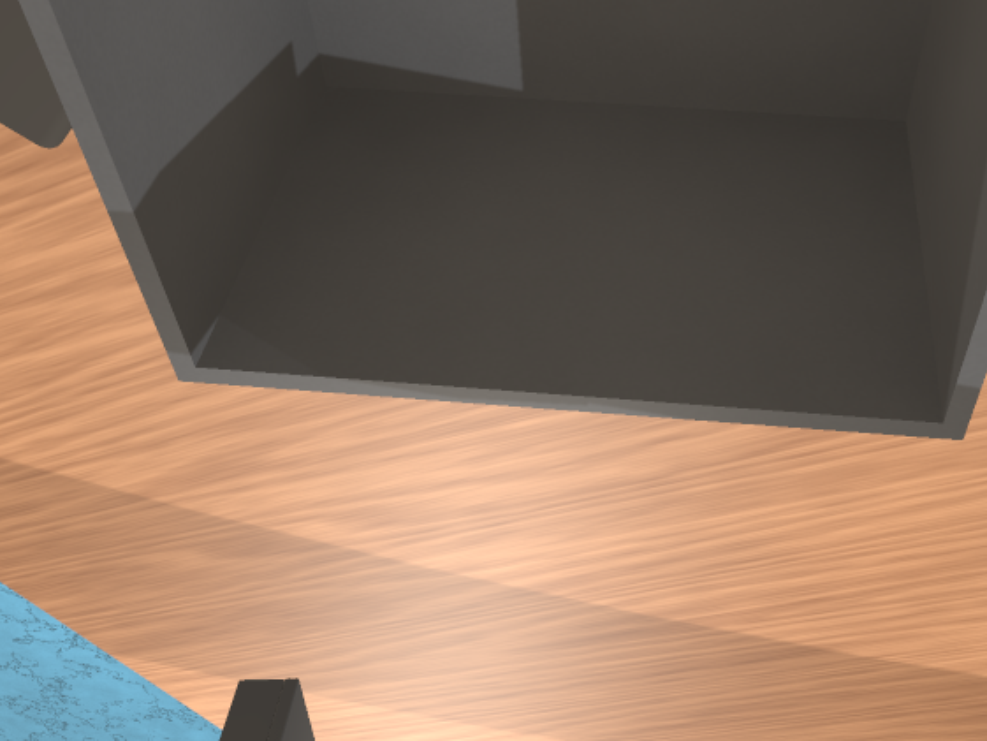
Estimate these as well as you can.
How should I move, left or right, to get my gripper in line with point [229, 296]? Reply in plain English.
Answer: For point [229, 296], it's left.
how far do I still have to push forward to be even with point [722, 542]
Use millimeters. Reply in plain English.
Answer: That'd be 137mm.
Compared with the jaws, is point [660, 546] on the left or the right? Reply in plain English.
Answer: Left, that's it.
